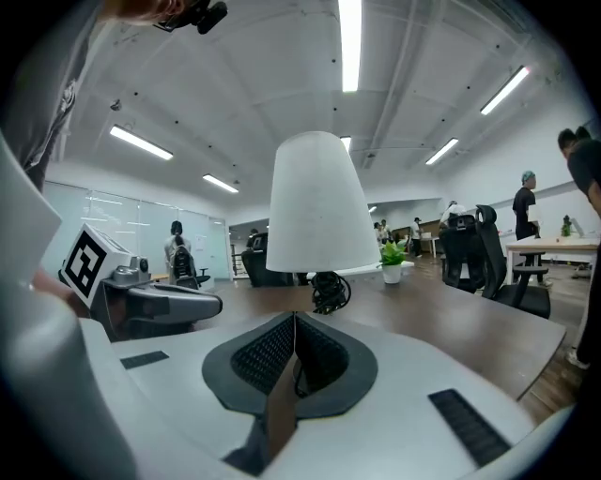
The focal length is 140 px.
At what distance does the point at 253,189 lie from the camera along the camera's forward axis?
15.201 feet

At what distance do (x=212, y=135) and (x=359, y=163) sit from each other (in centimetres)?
400.7

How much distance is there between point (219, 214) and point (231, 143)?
99.25 inches

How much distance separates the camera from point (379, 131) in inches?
100.49

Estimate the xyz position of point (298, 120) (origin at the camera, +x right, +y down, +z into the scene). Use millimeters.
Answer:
(-32, -2449, 2401)

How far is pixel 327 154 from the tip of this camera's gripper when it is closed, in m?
0.165

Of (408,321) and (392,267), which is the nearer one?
(408,321)

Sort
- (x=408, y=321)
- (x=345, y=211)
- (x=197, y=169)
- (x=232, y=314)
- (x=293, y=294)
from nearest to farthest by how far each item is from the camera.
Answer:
(x=345, y=211) < (x=408, y=321) < (x=232, y=314) < (x=293, y=294) < (x=197, y=169)

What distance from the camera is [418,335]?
0.248m

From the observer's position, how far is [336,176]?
14.9 cm

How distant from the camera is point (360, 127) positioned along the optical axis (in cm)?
258.1

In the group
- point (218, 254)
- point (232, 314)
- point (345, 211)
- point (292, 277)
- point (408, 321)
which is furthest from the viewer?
point (218, 254)

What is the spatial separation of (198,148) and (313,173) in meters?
3.989

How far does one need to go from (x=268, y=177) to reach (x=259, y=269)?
414.9cm

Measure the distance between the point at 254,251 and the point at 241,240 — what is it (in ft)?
14.528

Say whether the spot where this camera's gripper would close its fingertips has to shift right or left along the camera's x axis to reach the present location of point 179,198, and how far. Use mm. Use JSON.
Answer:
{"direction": "left", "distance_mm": 3147}

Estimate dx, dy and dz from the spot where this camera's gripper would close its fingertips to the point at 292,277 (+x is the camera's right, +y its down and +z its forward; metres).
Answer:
(-0.050, 0.250, 0.997)

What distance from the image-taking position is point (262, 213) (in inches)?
180.65

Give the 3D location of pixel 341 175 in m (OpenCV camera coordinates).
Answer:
(0.048, -0.074, 0.152)

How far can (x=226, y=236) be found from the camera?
4.695 m

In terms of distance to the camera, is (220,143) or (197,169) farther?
(197,169)

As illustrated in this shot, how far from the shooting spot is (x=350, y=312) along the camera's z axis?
0.447 metres

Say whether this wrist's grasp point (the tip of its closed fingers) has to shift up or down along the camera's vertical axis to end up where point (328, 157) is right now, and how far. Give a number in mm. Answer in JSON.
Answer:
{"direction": "up", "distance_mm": 150}

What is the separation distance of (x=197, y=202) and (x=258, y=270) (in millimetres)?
3890

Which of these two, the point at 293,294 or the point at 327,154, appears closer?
the point at 327,154

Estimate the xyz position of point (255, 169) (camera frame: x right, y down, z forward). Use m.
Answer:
(-1.327, -2.149, 3.946)

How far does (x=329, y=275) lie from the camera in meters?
0.202
